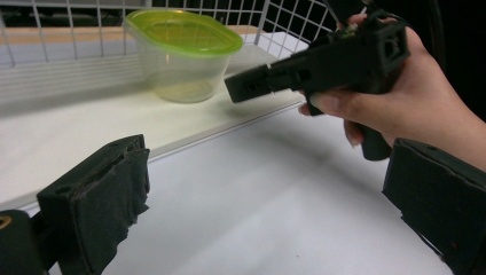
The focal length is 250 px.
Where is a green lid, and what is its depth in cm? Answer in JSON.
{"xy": [188, 33], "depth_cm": 26.8}
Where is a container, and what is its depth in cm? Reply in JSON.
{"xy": [179, 65], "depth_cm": 21.8}
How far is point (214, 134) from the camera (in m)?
0.25
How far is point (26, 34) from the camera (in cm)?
31.6
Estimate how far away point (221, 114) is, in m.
0.26
